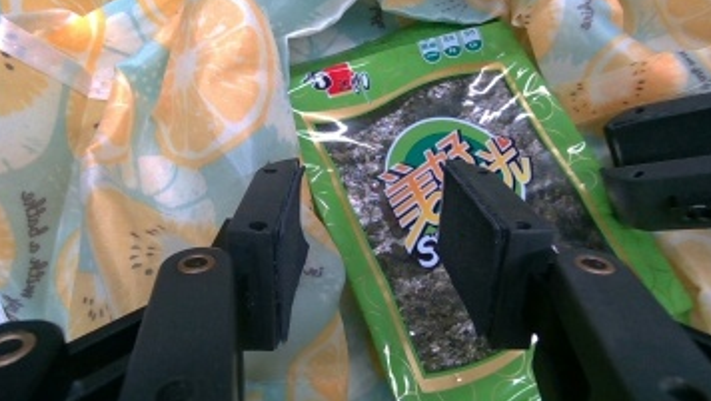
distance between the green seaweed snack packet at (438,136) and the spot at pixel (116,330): 12.1 centimetres
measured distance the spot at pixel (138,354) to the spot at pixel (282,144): 7.2 centimetres
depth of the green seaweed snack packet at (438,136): 15.8 centimetres
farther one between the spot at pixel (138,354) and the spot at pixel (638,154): The spot at pixel (638,154)
